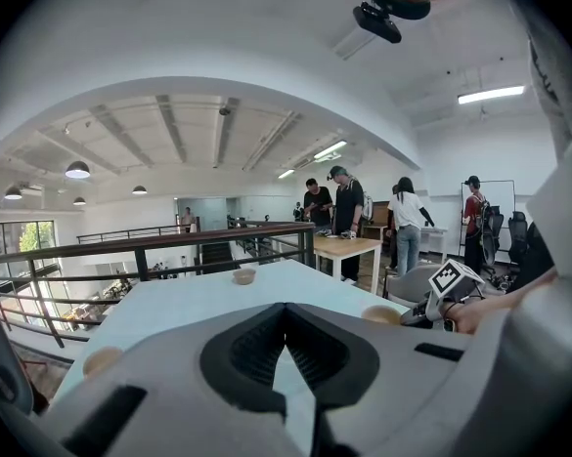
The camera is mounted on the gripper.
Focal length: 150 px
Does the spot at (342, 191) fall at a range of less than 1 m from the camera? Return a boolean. False
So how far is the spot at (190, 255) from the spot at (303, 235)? About 3.85 m
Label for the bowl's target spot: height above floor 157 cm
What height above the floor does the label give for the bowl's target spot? The label gives a height of 157 cm above the floor.
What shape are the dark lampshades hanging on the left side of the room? They are dome-shaped.
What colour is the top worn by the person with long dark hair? White
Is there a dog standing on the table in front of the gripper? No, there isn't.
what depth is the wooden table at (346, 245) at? About 1.51 m
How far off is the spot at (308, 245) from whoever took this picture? About 1.26 m
